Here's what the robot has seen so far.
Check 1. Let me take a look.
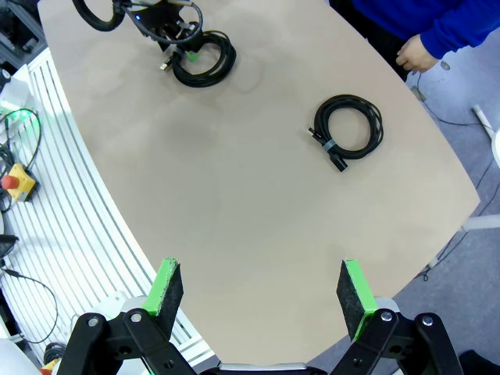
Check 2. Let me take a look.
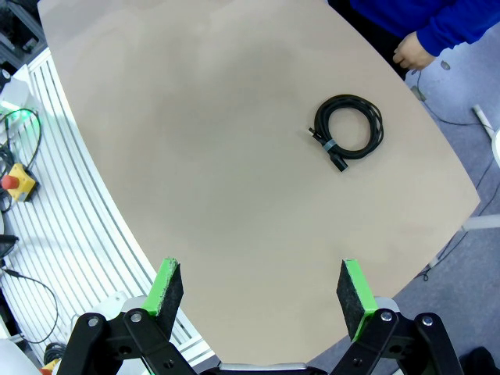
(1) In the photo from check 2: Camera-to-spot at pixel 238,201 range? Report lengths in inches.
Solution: 18.3
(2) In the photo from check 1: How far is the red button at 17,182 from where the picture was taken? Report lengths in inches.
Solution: 21.7
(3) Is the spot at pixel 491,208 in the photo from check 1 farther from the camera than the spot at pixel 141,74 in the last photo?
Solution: yes
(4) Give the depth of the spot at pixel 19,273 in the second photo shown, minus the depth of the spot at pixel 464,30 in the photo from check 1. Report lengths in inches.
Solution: 7.0
